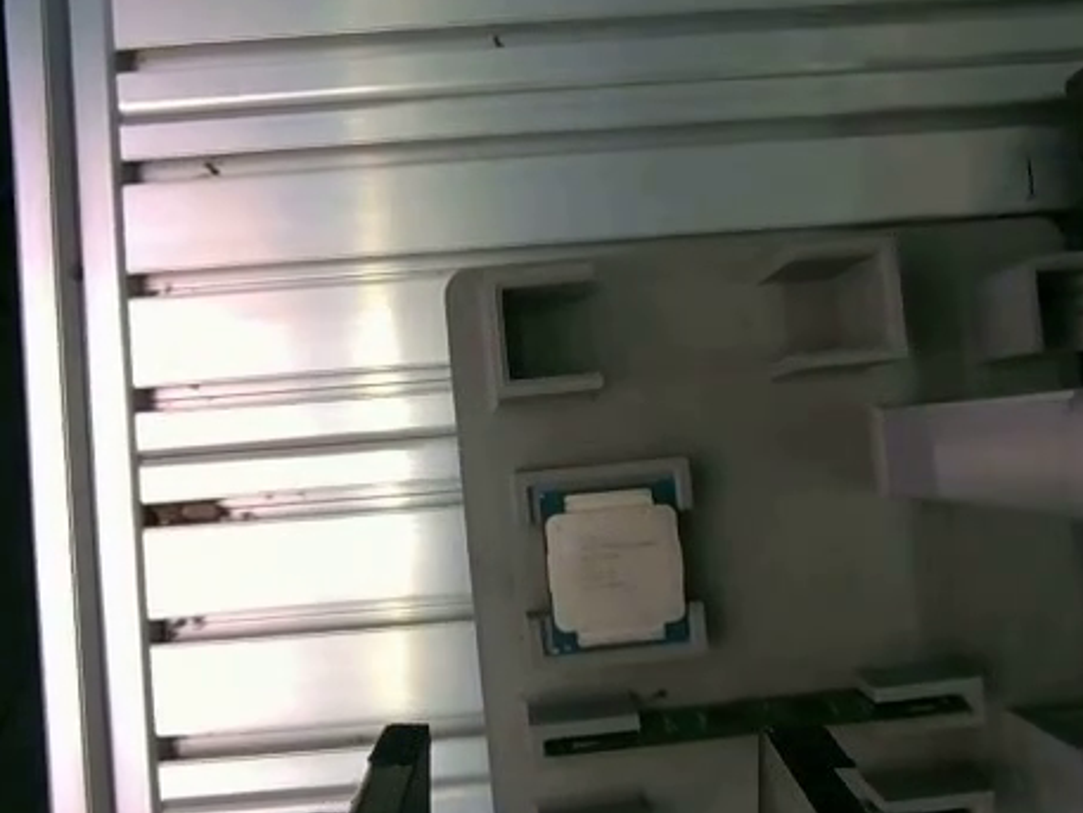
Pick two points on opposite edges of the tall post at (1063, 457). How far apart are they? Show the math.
Real span ≈ 2.8 cm
Opposite edges: (1057, 391), (1069, 518)
Span in the image = √((1069 - 1057)² + (518 - 391)²) = 128 px
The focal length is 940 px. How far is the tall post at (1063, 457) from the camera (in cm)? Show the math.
Depth = focal length × real span / span in the image = 940 × 2.8 / 128 = 20.6 cm
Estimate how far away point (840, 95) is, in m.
0.33
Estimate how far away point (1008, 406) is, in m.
0.23
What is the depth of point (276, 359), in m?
0.32
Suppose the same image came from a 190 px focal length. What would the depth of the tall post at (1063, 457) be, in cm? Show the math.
Depth = focal length × real span / span in the image = 190 × 2.8 / 128 = 4.2 cm
